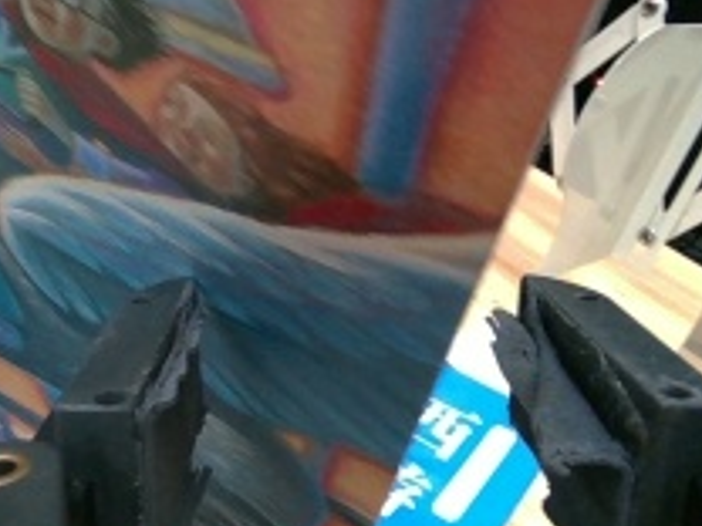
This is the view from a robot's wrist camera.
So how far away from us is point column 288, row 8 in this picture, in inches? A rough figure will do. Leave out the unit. 3
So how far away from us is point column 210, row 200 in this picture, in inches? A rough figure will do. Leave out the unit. 4
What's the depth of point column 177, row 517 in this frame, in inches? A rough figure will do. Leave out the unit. 3
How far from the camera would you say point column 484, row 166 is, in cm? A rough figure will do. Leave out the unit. 9
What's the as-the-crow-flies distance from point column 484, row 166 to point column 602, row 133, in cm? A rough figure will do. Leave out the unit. 30
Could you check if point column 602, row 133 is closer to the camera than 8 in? No
